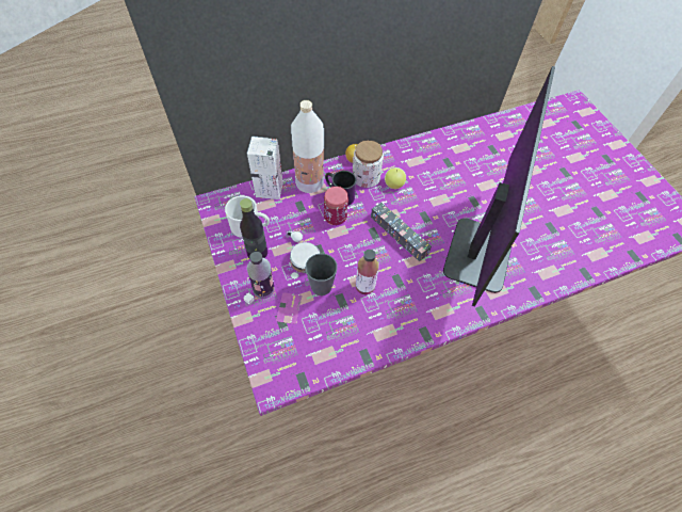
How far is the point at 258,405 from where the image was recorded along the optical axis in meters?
1.156

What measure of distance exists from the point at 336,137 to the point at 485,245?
0.899 metres

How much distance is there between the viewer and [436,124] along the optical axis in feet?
7.240

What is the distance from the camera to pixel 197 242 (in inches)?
96.24

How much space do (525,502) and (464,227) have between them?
3.861ft

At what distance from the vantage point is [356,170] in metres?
1.464

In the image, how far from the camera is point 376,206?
142.3cm

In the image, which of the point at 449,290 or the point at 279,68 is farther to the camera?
the point at 279,68

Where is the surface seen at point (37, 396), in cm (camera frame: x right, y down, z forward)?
(-127.8, 59.1, 202.6)

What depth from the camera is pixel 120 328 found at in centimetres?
219.4

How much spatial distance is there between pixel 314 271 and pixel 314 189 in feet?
1.012

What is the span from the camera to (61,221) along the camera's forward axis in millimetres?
2492

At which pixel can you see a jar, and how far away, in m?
(336, 206), 1.357 m

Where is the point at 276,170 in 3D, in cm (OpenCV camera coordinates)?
(-18.6, -24.7, 138.6)

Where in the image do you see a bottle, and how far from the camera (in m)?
[308,149], 1.338 m

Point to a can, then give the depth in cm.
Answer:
[302,255], 133.9 cm

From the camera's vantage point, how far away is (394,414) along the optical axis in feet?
6.637

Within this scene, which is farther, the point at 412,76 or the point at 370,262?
the point at 412,76

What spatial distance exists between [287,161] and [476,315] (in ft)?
3.617
